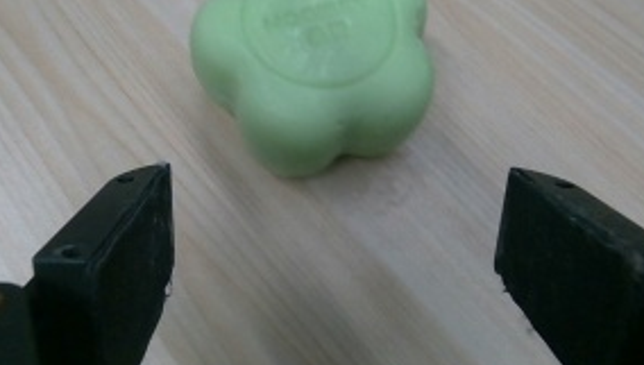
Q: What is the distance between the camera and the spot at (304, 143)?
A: Roughly 0.118 meters
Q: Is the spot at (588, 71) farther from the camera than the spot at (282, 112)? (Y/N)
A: Y
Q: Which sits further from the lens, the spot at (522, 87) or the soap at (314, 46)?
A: The spot at (522, 87)
